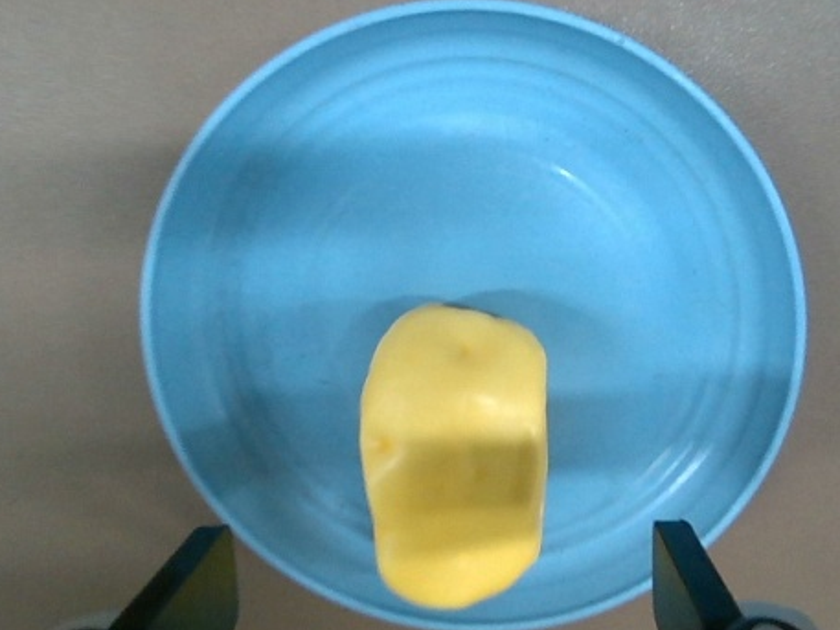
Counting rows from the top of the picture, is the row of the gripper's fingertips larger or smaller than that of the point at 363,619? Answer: smaller
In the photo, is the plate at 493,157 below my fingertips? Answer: no
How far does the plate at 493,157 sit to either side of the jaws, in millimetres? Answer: 12 to the right
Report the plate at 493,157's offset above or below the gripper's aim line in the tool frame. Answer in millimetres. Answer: 90 up
